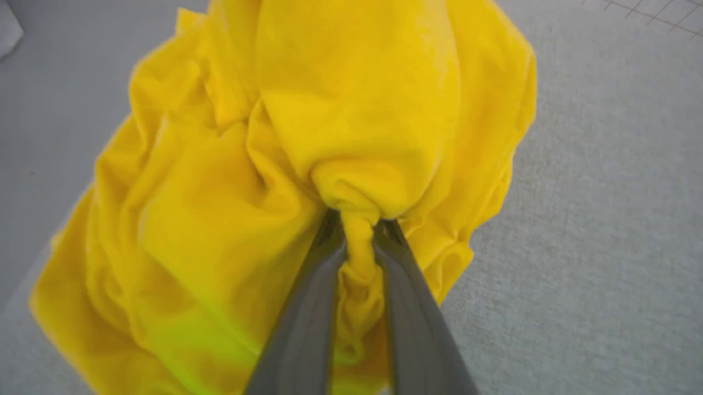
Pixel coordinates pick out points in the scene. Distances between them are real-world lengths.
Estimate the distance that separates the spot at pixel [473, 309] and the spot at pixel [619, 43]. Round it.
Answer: ~19 cm
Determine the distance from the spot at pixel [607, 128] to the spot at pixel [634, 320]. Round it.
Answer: ~9 cm
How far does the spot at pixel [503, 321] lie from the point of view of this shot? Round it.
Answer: ~11 cm
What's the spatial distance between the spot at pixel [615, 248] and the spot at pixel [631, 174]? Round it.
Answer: ~4 cm
